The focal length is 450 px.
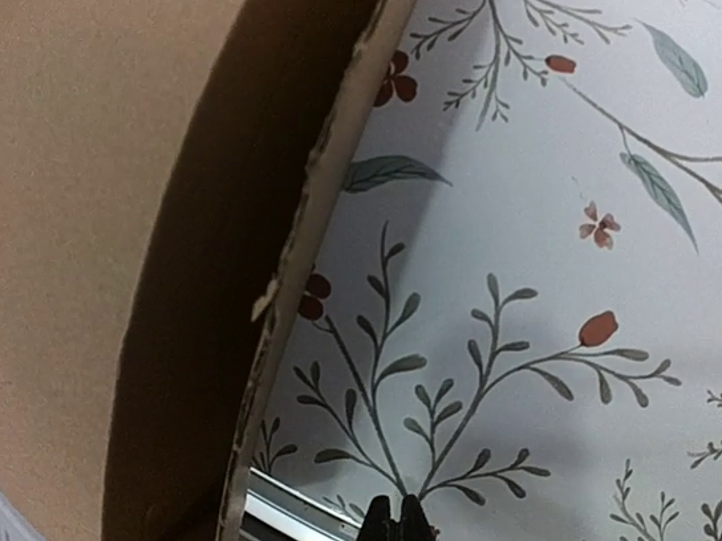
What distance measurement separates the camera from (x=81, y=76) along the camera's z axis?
0.244 feet

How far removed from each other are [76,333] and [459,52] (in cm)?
11.5

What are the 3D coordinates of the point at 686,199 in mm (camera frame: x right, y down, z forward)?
(83, -19, 94)

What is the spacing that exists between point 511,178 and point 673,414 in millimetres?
76

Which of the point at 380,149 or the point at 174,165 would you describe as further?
the point at 380,149

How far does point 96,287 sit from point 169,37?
4.6cm

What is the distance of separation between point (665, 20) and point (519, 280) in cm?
8.9

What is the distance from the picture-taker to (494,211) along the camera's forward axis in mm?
109

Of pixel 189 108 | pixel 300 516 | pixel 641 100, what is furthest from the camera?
pixel 300 516

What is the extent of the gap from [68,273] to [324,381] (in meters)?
0.07

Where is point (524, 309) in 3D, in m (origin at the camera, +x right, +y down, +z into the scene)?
(0.040, 0.010, 0.106)

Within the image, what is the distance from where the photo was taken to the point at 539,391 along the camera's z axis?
0.10 metres

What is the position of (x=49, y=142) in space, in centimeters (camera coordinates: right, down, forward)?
(-6.5, -2.7, 7.7)

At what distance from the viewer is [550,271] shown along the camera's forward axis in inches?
4.12

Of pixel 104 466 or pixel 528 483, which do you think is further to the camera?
pixel 528 483

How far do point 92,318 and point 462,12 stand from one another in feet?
0.39

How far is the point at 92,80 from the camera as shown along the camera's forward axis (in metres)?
0.07

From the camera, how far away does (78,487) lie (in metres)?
0.08

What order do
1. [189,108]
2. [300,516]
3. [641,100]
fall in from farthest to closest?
[300,516] > [641,100] > [189,108]

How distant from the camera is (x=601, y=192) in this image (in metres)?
0.10

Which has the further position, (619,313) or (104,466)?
(619,313)

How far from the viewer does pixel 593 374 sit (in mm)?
100

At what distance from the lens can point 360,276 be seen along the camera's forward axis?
0.389ft
